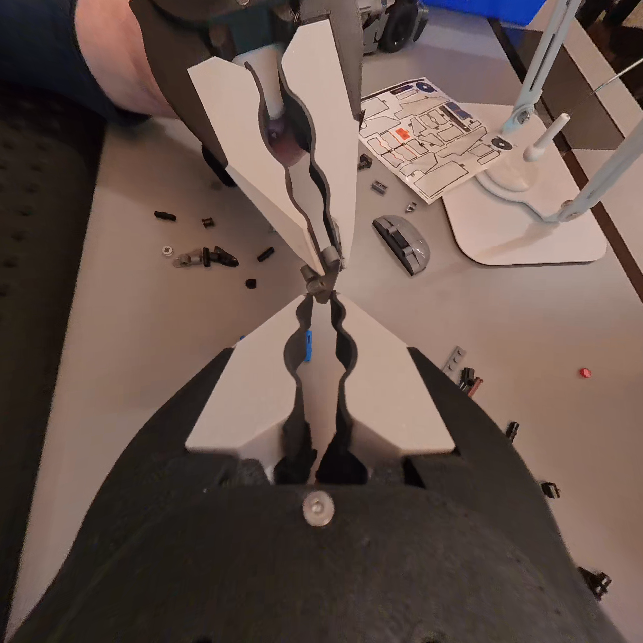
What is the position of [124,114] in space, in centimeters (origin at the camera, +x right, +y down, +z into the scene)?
(-16.9, -17.8, 23.2)

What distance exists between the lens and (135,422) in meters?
0.179

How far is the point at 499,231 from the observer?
10.67 inches

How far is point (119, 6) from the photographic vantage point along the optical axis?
0.163 metres

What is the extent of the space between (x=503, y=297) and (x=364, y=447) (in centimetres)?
24.2

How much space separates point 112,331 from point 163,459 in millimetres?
181

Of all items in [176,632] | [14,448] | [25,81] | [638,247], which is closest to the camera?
[176,632]

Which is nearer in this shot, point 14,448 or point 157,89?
point 14,448

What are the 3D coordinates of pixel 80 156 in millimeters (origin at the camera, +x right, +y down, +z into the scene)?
(-205, -140, 230)

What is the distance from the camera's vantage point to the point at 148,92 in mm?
191

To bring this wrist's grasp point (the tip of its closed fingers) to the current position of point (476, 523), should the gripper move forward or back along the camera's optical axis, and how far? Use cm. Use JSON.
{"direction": "back", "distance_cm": 10.5}

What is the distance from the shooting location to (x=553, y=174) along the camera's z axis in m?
0.306

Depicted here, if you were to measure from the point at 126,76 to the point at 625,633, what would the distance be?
0.491 meters

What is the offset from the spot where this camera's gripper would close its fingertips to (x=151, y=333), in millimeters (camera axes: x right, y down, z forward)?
(-126, 23, 47)

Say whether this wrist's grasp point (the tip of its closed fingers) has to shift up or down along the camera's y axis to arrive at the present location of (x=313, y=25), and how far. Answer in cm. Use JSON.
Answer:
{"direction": "up", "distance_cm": 11.1}

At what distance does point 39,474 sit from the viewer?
0.163m

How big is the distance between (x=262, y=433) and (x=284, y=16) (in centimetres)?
16.3

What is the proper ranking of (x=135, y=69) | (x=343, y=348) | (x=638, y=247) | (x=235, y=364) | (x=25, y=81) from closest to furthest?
(x=235, y=364) → (x=343, y=348) → (x=135, y=69) → (x=25, y=81) → (x=638, y=247)

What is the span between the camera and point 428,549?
4.5 cm

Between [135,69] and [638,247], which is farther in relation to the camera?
[638,247]

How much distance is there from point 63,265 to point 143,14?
0.170 metres

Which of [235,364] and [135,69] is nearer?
[235,364]

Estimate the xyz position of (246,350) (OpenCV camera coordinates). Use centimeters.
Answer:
(-2.6, 1.0, 9.2)

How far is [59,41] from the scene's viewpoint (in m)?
0.179

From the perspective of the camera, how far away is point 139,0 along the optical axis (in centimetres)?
11.0

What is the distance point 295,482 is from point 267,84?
229 millimetres

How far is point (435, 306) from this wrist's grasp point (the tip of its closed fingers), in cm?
13.0
